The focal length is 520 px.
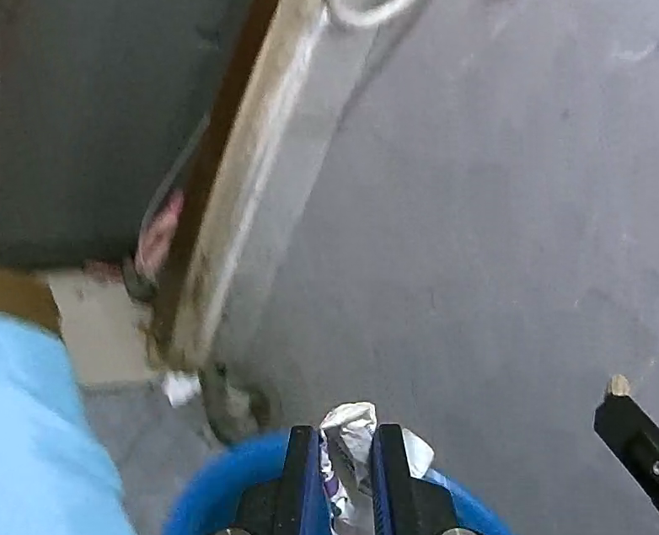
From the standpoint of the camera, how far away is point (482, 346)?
62.6 centimetres

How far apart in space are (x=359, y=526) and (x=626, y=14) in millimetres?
603

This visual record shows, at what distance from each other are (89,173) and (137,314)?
327 mm

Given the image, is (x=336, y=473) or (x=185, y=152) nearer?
(x=336, y=473)

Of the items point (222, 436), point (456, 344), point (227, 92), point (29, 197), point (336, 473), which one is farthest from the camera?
point (29, 197)

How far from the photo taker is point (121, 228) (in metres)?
1.131

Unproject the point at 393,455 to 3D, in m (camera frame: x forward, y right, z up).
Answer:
(0.104, 0.014, -0.040)

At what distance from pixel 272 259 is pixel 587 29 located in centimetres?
63.5

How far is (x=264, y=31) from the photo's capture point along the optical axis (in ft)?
2.419

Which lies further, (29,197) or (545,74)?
(29,197)

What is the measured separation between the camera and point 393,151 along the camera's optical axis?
2.414 feet

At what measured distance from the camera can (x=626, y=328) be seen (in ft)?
1.590

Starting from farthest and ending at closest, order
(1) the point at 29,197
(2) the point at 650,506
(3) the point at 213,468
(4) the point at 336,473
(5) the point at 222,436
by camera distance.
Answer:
(1) the point at 29,197
(5) the point at 222,436
(2) the point at 650,506
(3) the point at 213,468
(4) the point at 336,473

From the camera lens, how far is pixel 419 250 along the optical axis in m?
0.703

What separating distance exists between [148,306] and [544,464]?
0.890 metres

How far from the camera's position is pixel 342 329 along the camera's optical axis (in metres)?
0.815

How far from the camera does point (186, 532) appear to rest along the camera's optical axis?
274mm

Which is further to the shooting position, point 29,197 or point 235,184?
point 29,197

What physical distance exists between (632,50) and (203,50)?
0.835 m

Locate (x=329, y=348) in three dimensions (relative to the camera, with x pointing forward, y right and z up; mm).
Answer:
(838, 1, -132)

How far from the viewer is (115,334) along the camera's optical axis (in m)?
1.007

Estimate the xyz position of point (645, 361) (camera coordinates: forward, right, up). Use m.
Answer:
(0.466, 0.333, -0.093)

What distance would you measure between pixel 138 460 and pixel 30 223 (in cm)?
58.0
